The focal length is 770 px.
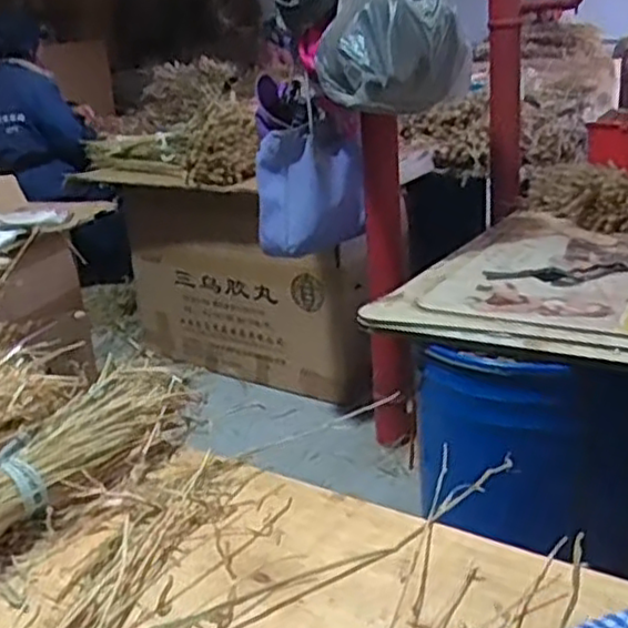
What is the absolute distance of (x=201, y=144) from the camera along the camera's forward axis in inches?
79.24

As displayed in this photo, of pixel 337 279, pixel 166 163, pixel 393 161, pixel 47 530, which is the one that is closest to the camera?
pixel 47 530

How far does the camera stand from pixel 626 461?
3.537 ft

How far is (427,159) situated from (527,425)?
1.368 meters

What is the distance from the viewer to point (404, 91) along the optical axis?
1369 millimetres

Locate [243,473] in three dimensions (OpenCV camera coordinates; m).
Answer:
(-0.065, 0.147, 0.715)

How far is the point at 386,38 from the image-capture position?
134.4 cm

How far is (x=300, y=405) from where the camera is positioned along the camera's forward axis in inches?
80.58

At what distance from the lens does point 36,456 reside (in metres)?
0.660

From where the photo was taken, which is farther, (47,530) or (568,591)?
(47,530)

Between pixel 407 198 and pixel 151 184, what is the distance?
722mm

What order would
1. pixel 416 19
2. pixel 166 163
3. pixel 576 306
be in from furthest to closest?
pixel 166 163 → pixel 416 19 → pixel 576 306

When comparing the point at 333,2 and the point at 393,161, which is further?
the point at 393,161

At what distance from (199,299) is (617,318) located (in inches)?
53.62

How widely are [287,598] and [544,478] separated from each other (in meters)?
0.651

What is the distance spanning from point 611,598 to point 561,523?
667mm

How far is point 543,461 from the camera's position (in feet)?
3.554

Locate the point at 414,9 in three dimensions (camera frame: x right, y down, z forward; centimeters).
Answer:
(17.9, -54.3, 134.5)

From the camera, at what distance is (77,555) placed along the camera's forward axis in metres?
0.624

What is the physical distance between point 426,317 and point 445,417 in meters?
0.156

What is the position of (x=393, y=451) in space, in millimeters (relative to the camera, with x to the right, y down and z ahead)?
(184, 317, 1776)

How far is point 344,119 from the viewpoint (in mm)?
1642

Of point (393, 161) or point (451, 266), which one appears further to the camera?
point (393, 161)
